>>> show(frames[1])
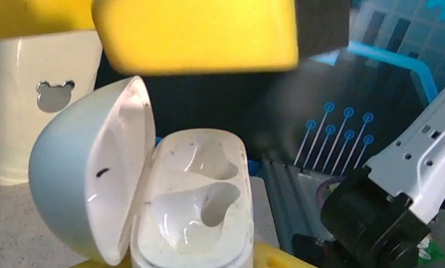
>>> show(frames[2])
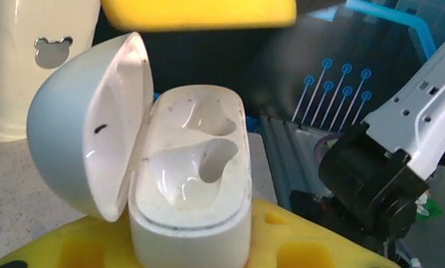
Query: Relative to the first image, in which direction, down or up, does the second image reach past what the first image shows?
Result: down
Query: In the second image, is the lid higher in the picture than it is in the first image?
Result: yes
